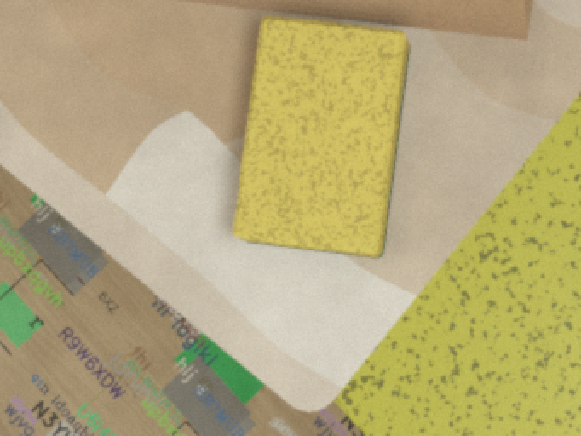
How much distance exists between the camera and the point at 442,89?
0.720 metres

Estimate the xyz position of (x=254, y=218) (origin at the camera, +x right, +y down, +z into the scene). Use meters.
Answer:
(-0.014, 0.000, 0.699)

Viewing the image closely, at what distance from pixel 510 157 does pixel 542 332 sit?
7.4cm

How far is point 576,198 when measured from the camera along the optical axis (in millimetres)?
708

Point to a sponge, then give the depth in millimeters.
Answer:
(322,137), 698 millimeters

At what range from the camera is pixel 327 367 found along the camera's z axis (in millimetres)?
716

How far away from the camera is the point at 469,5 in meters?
0.663

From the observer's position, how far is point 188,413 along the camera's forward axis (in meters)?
1.344

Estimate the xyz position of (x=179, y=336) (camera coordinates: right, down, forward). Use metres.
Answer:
(-0.086, 0.092, 1.350)

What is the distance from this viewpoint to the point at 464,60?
2.360 feet

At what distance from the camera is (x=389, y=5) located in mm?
686

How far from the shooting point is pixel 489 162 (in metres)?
0.714
